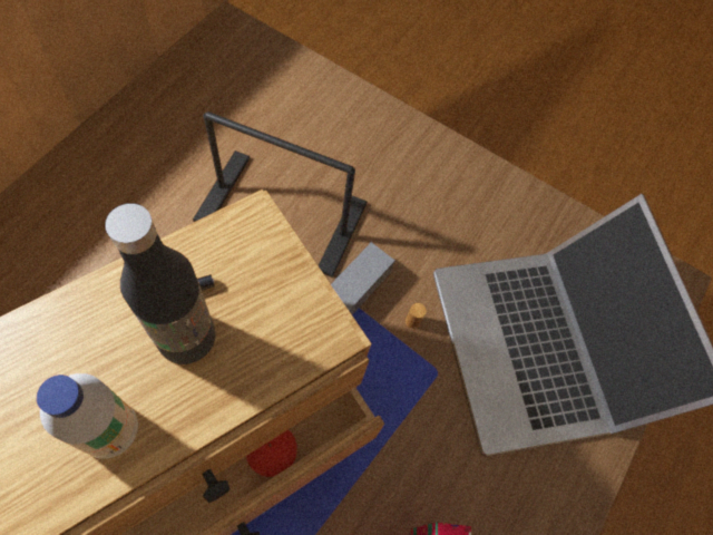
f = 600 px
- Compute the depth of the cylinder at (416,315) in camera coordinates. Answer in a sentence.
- By my estimate, the cylinder at (416,315) is 0.935 metres from the camera.
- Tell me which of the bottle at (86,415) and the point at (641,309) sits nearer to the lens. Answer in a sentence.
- Of the bottle at (86,415) and the point at (641,309), the shallower in depth is the bottle at (86,415).
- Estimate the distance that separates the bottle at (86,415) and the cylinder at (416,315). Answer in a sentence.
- distance from the bottle at (86,415) to the cylinder at (416,315) is roughly 0.564 metres
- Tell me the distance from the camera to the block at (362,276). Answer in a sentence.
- The block at (362,276) appears at a camera distance of 0.957 metres.
